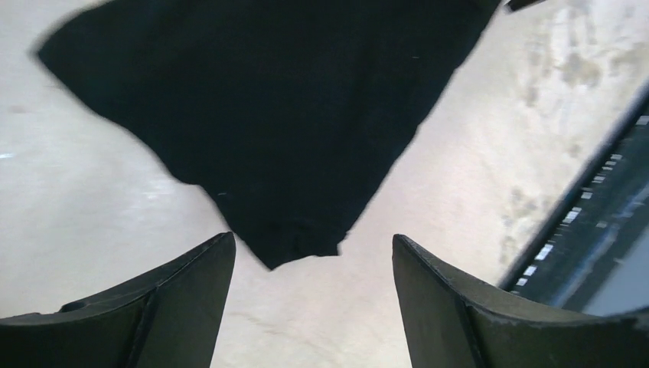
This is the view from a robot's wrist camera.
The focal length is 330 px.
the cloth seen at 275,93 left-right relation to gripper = left
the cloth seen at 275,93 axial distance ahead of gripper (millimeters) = 95
